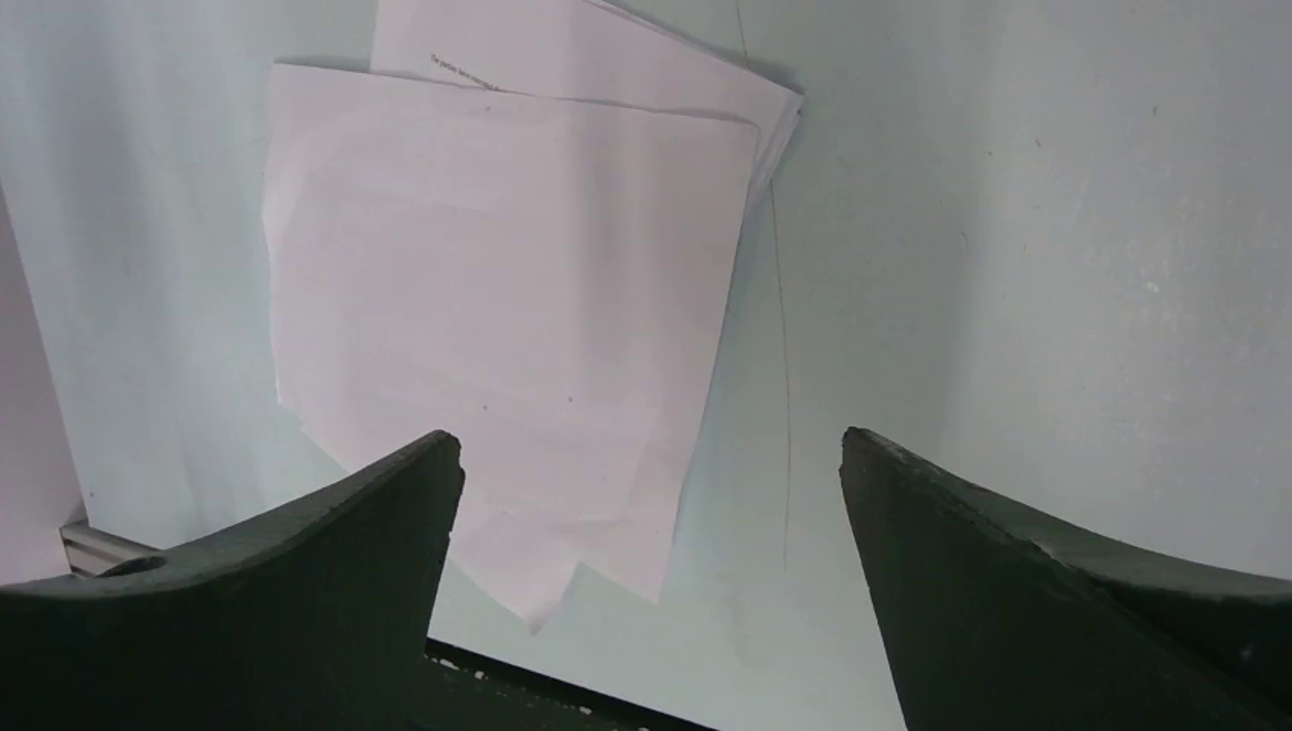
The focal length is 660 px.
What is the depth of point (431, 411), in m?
0.361
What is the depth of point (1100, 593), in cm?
6.4
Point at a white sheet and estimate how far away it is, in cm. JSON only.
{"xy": [505, 227], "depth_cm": 31.0}
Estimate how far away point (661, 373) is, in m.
0.288
